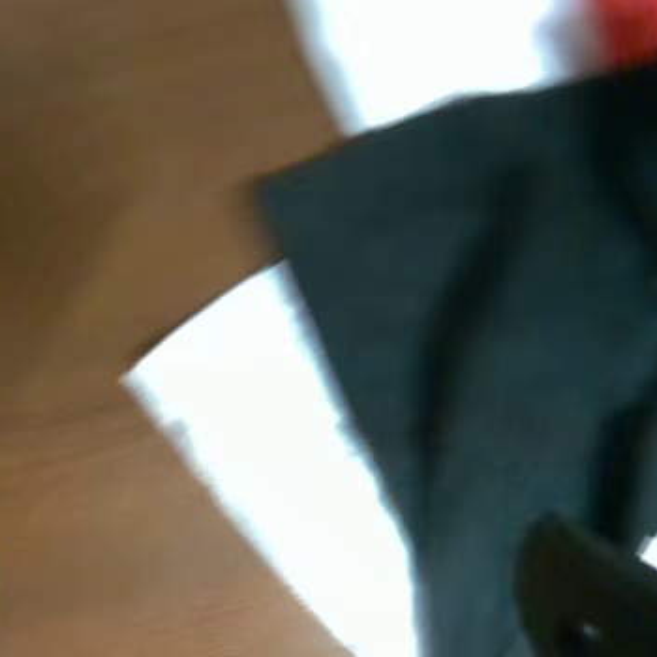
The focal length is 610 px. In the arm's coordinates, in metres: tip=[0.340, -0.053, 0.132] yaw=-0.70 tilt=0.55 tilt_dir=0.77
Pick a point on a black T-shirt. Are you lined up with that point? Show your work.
Black T-shirt: at (577, 288)
Going straight down, the gripper lands at: (227, 450)
Error right in the picture ≈ 0.141 m
Error up in the picture ≈ 0.065 m
Picture right, in the arm's axes = (cos(yaw), sin(yaw)) = (cos(-0.70), sin(-0.70)) = (0.765, -0.644)
Picture up, in the arm's axes = (-sin(yaw), cos(yaw)) = (0.644, 0.765)
Move = error right × picture right + error up × picture up = 0.141 × (0.765, -0.644) + 0.065 × (0.644, 0.765) = (0.150, -0.041) m
New position = tip + move = (0.340, -0.053) + (0.150, -0.041) = (0.490, -0.094) m
Length of the move = √(0.150² + (-0.041)²) = 0.156 m
Lined up (within 0.02 m)? 0.156 ≥ 0.02, so no
